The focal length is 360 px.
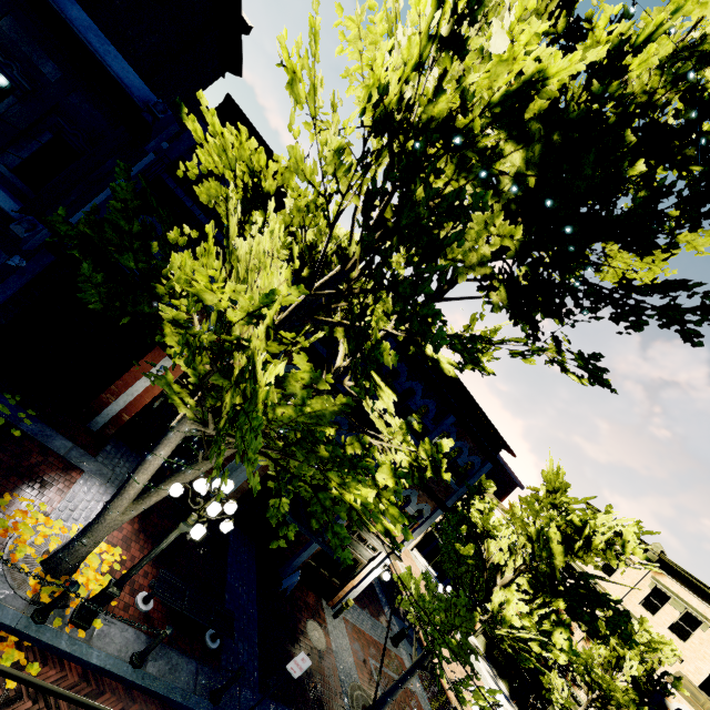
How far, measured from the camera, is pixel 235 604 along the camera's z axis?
10148 mm

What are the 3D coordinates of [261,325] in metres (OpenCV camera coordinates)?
(-1.18, -0.37, 4.48)

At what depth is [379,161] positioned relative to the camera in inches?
209

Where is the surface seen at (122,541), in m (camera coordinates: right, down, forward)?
(-5.65, 4.55, 8.63)

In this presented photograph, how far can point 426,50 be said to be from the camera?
377 cm

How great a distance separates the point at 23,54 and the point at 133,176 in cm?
278

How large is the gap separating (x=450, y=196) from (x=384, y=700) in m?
14.6

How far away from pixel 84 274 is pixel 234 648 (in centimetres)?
962

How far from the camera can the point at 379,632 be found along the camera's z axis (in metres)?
16.2

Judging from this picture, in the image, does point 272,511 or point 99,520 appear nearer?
point 272,511

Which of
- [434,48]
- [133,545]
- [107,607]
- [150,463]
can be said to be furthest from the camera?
[133,545]

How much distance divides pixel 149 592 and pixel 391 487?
21.0 feet

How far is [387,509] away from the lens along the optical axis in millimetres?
5938

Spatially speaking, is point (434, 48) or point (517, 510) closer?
point (434, 48)

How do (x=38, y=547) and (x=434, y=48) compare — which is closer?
(x=434, y=48)

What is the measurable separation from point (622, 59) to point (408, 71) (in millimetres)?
2974

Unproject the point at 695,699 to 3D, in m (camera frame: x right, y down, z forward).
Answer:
(19.26, 19.51, 20.11)

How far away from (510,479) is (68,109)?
2166 inches

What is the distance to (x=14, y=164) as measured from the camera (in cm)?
812

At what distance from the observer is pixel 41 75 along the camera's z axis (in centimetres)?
778

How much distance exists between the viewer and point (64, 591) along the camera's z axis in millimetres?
6090

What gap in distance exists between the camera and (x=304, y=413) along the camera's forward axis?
5.96 meters

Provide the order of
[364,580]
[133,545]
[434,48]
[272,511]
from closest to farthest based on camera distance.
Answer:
1. [434,48]
2. [272,511]
3. [133,545]
4. [364,580]
